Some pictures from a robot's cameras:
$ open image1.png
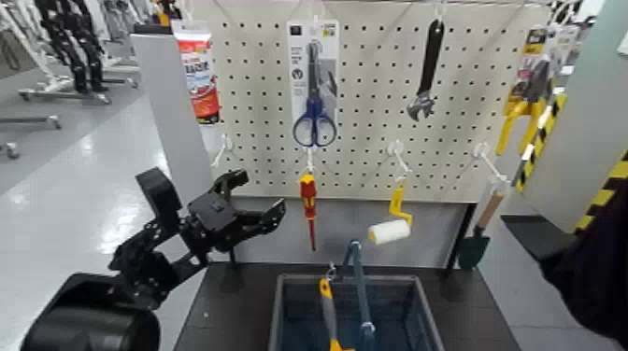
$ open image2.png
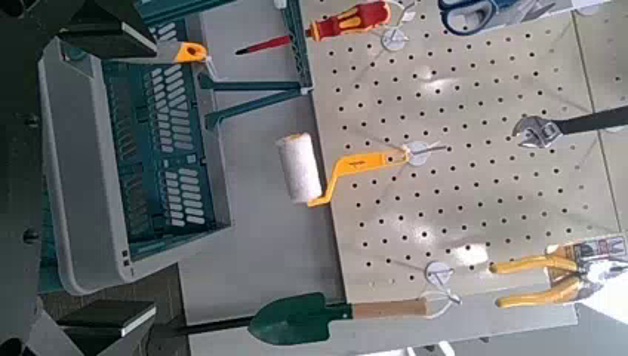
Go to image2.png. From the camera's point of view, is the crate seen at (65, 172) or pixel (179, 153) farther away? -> Pixel (179, 153).
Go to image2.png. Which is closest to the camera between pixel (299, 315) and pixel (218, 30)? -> Pixel (299, 315).
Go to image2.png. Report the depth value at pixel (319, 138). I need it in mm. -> ~505 millimeters.
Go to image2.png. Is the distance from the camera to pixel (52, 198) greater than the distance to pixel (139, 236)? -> No.
